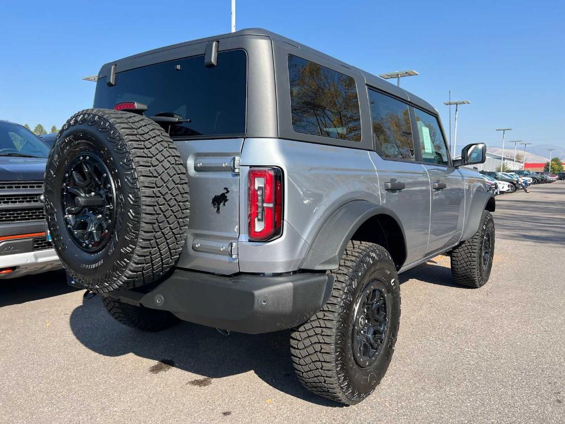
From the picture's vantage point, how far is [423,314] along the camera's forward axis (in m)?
4.25

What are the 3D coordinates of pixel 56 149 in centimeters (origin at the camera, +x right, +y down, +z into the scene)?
(-131, -36, 254)

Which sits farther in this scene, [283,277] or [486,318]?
[486,318]

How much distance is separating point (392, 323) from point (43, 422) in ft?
7.02

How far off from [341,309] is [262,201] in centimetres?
75

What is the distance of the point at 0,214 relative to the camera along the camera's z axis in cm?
386

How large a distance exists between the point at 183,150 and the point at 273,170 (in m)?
0.59

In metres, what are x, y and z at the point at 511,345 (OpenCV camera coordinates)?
(1.82, 1.06, 3.49)

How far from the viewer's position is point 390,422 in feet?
8.00

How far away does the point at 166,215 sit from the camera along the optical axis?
221 centimetres

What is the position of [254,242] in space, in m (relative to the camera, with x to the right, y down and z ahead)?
(-0.14, 0.15, 2.23)

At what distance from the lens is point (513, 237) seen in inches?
372

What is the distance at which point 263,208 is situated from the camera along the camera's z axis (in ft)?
7.25

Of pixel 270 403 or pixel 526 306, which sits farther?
pixel 526 306

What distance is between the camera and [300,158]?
2.33 metres

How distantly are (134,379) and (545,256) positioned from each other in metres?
6.85

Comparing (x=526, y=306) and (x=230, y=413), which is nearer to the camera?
(x=230, y=413)

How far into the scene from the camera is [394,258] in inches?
133

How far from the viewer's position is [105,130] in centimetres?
222

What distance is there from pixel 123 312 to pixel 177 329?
0.57m

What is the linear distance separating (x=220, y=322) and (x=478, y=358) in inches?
82.6
